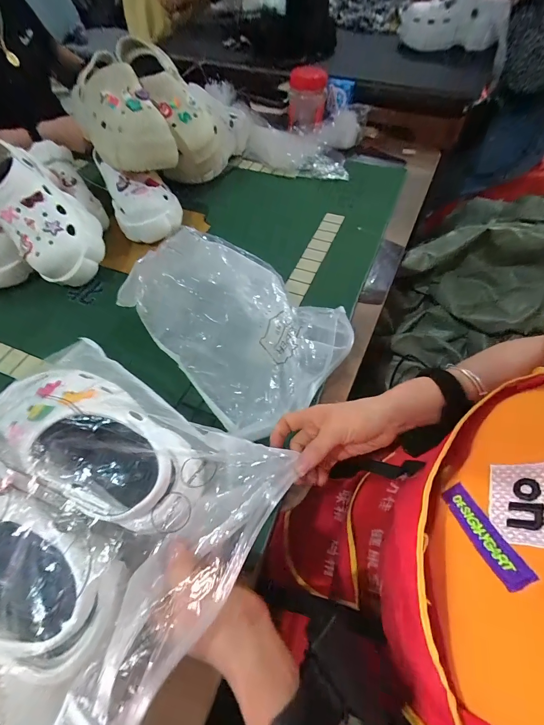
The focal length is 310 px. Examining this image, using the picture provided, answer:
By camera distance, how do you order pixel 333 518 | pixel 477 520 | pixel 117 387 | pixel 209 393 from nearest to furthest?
pixel 477 520 < pixel 117 387 < pixel 209 393 < pixel 333 518

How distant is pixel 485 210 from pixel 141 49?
1.020 meters

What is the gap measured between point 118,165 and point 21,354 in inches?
14.47

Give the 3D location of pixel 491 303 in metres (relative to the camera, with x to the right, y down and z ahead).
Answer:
(0.412, -0.111, 0.591)

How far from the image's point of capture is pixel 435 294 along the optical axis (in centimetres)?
67.5

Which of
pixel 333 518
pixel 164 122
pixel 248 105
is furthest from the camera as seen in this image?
pixel 248 105

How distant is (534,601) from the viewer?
5.48 inches

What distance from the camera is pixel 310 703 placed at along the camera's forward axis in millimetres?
216

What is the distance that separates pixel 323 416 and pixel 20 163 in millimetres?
623

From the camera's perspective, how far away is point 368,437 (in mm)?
303

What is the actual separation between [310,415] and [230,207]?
61.3 centimetres

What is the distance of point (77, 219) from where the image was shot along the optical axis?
52.0 centimetres

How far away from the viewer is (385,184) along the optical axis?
817 mm

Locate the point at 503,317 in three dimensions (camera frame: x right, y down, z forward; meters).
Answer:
(0.418, -0.082, 0.568)

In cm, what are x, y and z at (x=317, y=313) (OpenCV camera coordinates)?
(7.1, -7.5, 48.7)

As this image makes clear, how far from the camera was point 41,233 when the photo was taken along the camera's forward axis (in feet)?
1.601

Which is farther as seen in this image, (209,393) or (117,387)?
(209,393)

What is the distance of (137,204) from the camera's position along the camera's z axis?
1.895ft

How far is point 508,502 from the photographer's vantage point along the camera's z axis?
0.172m

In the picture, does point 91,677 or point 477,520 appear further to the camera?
point 91,677

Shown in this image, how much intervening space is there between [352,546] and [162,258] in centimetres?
48.7

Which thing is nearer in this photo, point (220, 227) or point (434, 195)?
point (220, 227)

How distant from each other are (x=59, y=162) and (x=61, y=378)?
49.2 cm
